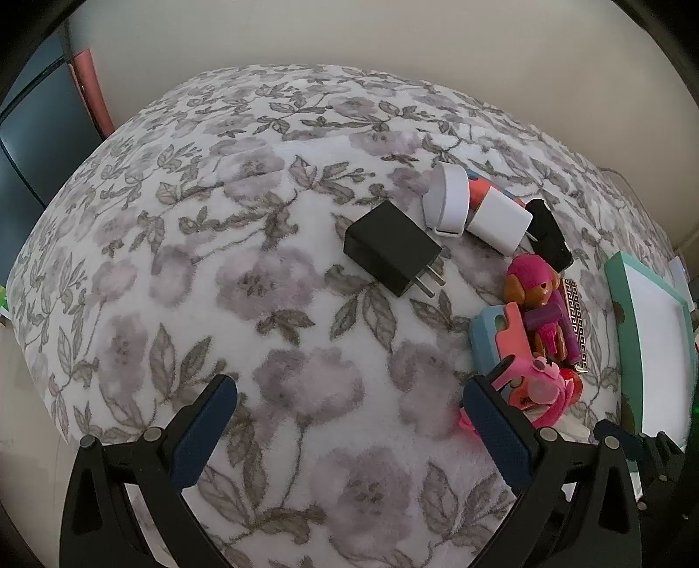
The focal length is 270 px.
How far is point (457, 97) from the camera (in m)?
0.33
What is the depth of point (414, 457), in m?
0.13
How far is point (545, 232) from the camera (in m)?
0.19
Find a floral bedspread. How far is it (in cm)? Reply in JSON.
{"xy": [262, 278], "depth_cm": 17.8}
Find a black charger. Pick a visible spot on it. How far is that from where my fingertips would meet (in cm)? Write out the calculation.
Where the fingertips would meet: at (347, 370), depth ≈ 13.1 cm
Black charger: at (391, 252), depth ≈ 15.9 cm
Forward = object depth - fingertip depth = 15.9 - 13.1 = 2.8 cm
Right of the fingertips ≈ 2.6 cm
Down from the fingertips ≈ -6.4 cm
Distance = sqrt(forward^2 + right^2 + down^2) = sqrt(2.8^2 + 2.6^2 + (-6.4)^2) = 7.5 cm
